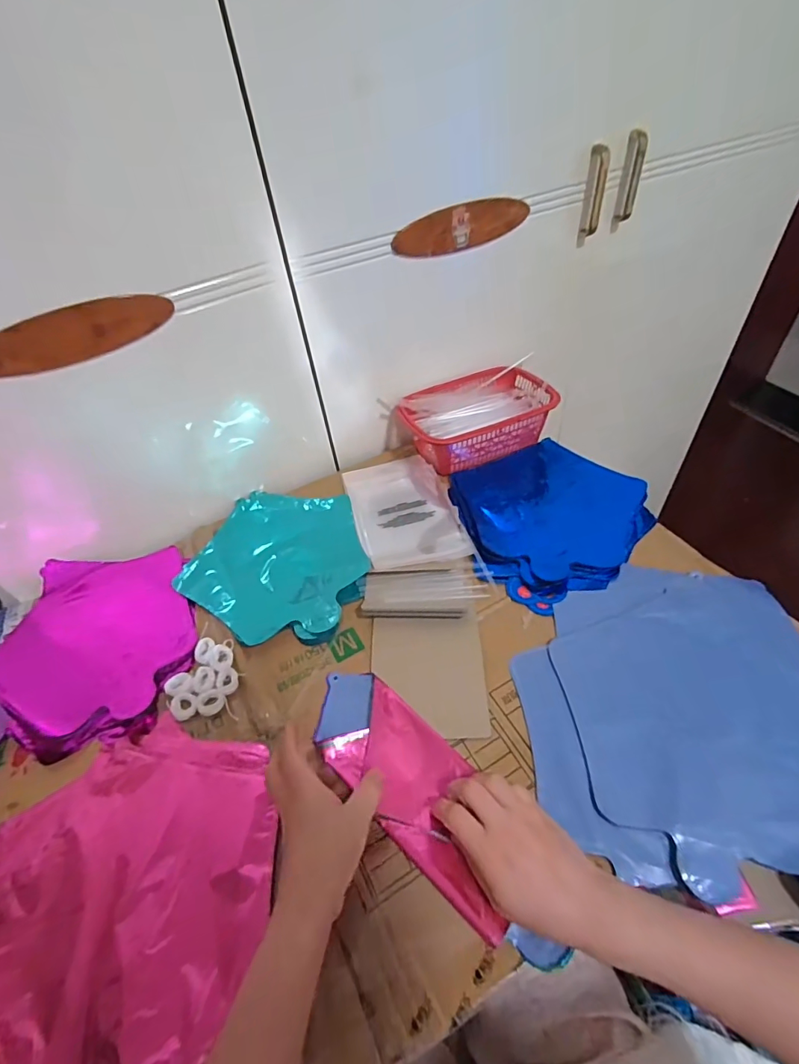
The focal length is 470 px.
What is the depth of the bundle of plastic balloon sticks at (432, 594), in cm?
51.9
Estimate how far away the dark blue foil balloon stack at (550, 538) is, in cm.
60.7
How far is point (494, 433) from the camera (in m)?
0.68
